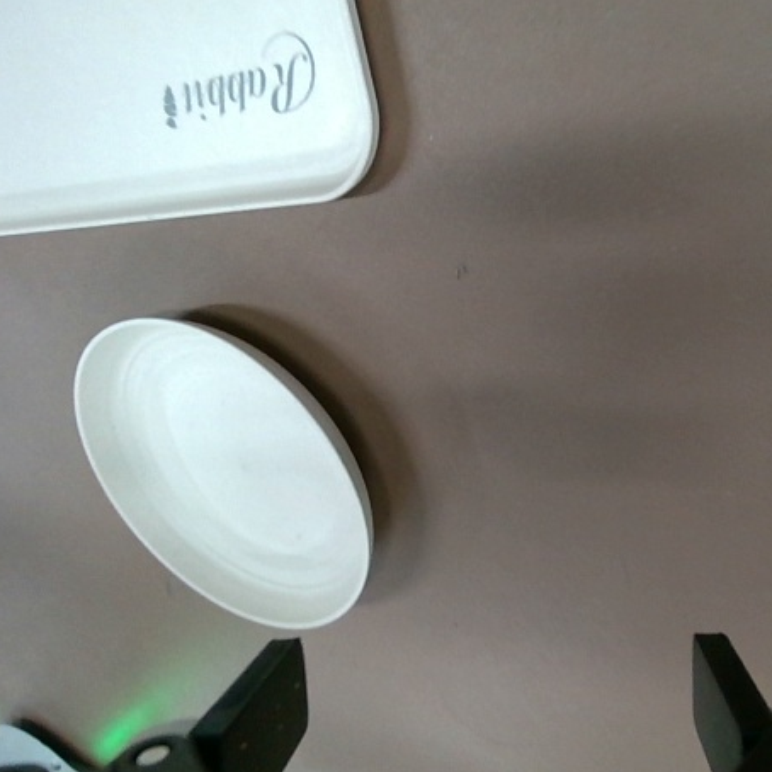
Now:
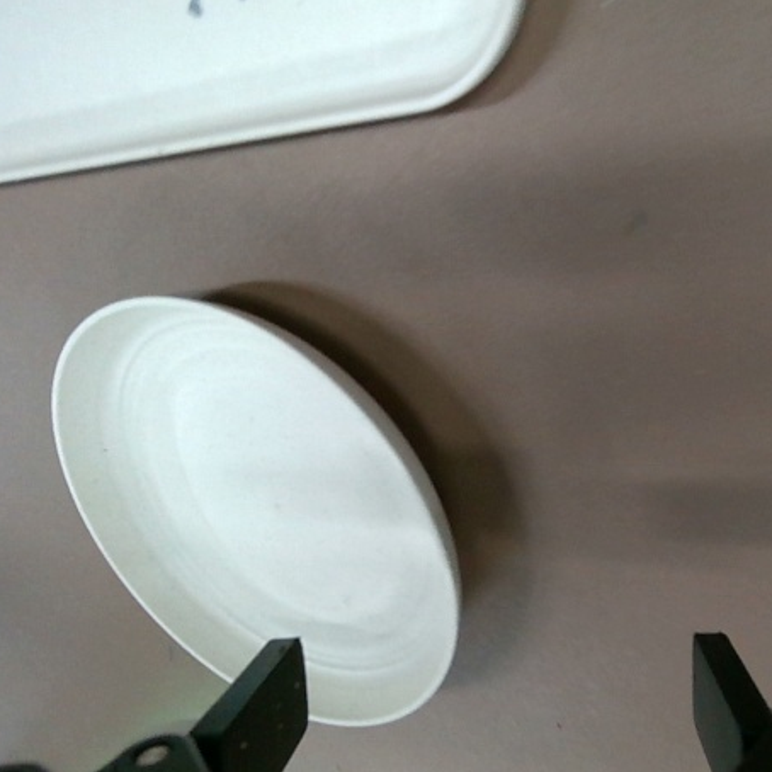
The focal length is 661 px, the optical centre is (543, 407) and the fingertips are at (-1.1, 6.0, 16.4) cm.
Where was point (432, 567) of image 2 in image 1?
[355, 509]
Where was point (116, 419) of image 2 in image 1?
[122, 404]
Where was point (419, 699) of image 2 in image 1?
[348, 604]
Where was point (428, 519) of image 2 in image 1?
[350, 476]
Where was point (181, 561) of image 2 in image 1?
[175, 513]
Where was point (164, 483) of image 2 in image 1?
[159, 452]
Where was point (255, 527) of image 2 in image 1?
[229, 484]
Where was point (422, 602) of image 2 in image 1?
[350, 535]
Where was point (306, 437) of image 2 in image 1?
[263, 416]
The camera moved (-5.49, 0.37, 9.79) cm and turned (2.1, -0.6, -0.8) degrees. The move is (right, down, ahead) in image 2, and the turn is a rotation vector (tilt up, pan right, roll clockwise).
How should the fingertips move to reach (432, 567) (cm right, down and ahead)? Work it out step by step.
Same point in image 1: (355, 509)
Lens distortion: small
Corrected for the turn = (355, 509) rotated by (-2.1, 0.6, 0.8) degrees = (360, 531)
Disparity in x = 360 - 432 = -72 px
Pixels from centre = 360 - 543 = -183 px
Depth = (focal length * move right - pixels from centre * move ahead) / disparity = (661 * (-5.49) - (-183) * 9.79) / (-72) = (-3628.89 - (-1791.57)) / (-72) = -1837.32 / (-72) = 25.5 cm
Right of the camera = (x - centre x) * depth / focal length = (432 - 543) * 25.5 / 661 = -4.3 cm
Down from the camera = (y - centre y) * depth / focal length = (567 - 407) * 25.5 / 661 = 6.2 cm
From the fingertips = (right, down, depth) - fingertips = (-4.3, 6.2, 25.5) - (-1.1, 6.0, 16.4) = (-3.2, 0.2, 9.1) cm
Would the fingertips close on that exact spot? no
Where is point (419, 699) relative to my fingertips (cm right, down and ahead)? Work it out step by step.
Same point in image 1: (348, 604)
Lens distortion: small
Corrected for the turn = (348, 604) rotated by (-2.1, 0.6, 0.8) degrees = (350, 627)
Disparity in y = 627 - 699 = -72 px
Pixels from centre = 627 - 407 = 220 px
Depth = (focal length * move down - pixels from centre * move ahead) / disparity = (661 * 0.37 - 220 * 9.79) / (-72) = (244.57 - 2153.8) / (-72) = -1909.23 / (-72) = 26.5 cm
Right of the camera = (x - centre x) * depth / focal length = (419 - 543) * 26.5 / 661 = -5.0 cm
Down from the camera = (y - centre y) * depth / focal length = (699 - 407) * 26.5 / 661 = 11.7 cm
From the fingertips = (right, down, depth) - fingertips = (-5.0, 11.7, 26.5) - (-1.1, 6.0, 16.4) = (-3.9, 5.7, 10.1) cm
Would the fingertips close on that exact spot? no
